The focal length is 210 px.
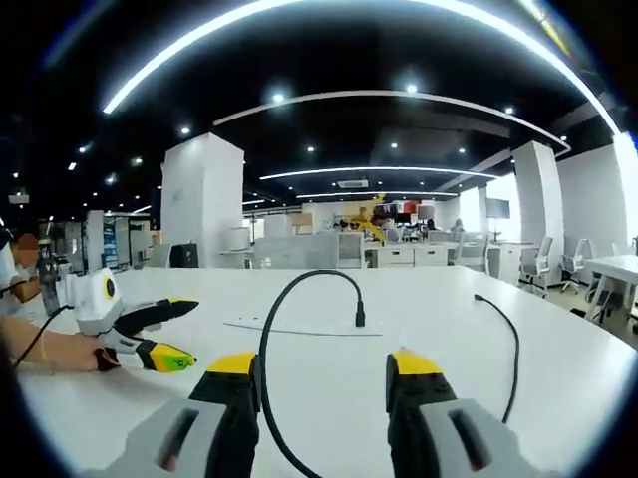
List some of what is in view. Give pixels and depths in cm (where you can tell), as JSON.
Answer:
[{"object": "cable", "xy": [263, 340]}, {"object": "white pillar", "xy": [204, 199], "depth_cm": 251.6}]

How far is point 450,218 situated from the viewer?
530.4 centimetres

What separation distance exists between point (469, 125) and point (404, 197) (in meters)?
3.096

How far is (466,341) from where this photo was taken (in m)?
0.247

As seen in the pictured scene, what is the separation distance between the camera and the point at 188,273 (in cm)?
94.4

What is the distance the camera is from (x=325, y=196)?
17.697 ft

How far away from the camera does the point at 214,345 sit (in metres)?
0.282

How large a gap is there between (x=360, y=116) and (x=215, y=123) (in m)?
2.317

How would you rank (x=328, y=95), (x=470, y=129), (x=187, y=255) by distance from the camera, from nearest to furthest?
(x=328, y=95), (x=187, y=255), (x=470, y=129)

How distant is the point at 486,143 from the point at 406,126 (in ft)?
6.497

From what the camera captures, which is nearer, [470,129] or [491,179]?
[470,129]

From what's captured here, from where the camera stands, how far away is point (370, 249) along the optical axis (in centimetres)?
230.4

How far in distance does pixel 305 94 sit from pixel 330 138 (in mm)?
1498

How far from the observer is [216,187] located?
2741 mm

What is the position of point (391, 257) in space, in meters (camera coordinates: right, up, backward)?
(0.750, -0.041, -2.203)

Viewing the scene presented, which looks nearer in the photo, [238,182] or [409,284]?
[409,284]

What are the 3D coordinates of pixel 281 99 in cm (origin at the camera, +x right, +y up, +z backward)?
(-47.8, 184.0, -198.2)

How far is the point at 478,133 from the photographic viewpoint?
2730 millimetres
